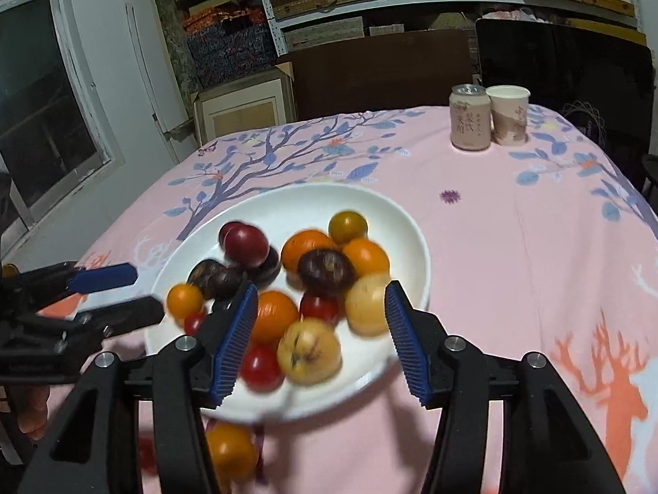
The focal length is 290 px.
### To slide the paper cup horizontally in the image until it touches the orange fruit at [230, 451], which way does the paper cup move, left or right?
left

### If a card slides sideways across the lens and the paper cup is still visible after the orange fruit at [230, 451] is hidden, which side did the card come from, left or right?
left

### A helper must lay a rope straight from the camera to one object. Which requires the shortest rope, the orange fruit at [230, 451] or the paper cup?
the orange fruit

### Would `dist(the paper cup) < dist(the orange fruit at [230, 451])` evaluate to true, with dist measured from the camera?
no

